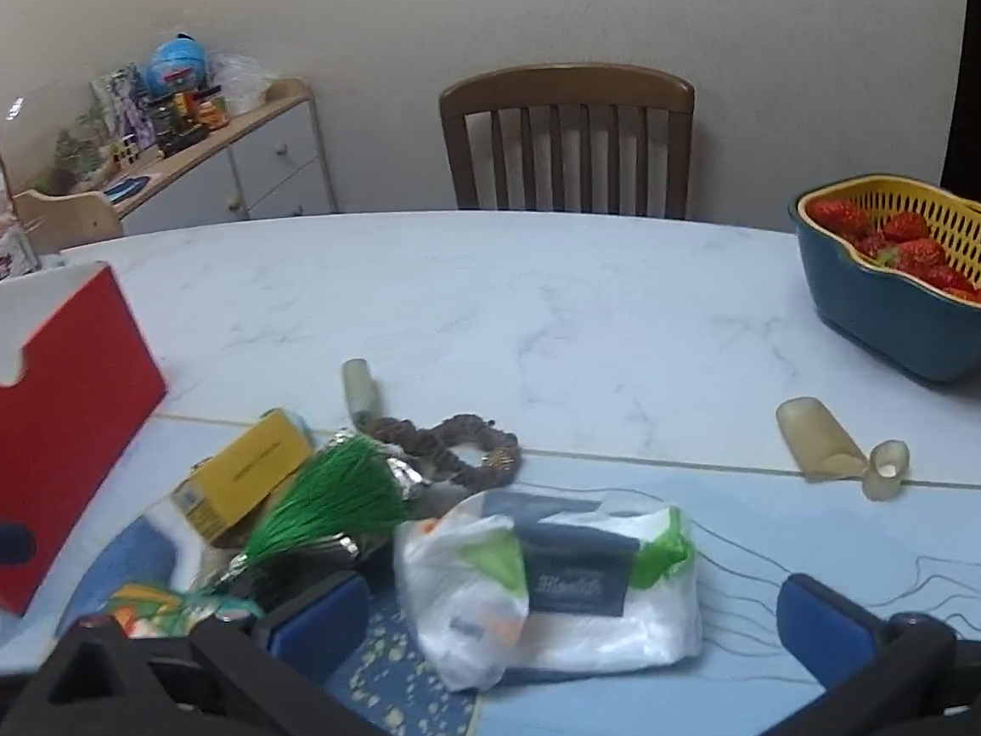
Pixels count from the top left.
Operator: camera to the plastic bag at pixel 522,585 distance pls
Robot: 8.7 inches
